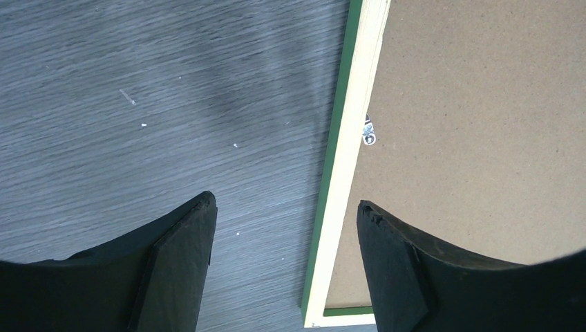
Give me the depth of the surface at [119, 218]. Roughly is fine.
0.21 m

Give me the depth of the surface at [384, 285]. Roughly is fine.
0.10 m

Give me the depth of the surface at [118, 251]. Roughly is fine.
0.08 m

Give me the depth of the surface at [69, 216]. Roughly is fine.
0.20 m

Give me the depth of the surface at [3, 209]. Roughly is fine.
0.19 m

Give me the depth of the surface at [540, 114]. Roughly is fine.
0.20 m

